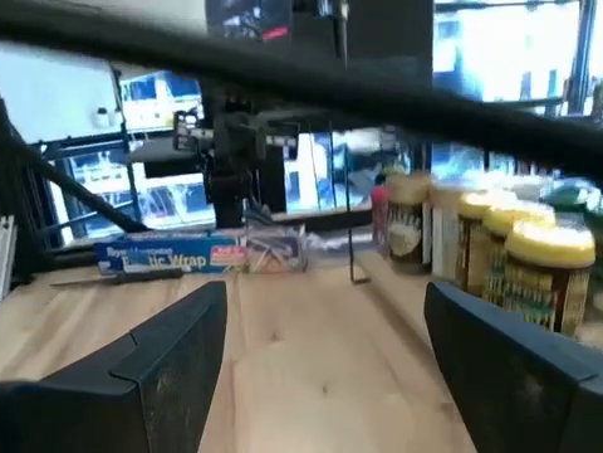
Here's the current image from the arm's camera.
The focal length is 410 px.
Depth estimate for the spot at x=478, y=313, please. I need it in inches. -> 3 inches from the camera.
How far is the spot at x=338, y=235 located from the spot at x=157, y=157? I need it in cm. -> 59 centimeters
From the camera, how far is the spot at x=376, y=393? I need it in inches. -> That's 14 inches.
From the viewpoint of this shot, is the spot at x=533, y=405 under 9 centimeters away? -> yes
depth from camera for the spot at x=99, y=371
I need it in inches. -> The camera is 2 inches from the spot at x=99, y=371.
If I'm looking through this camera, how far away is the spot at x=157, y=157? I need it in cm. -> The spot at x=157, y=157 sits about 107 centimeters away.
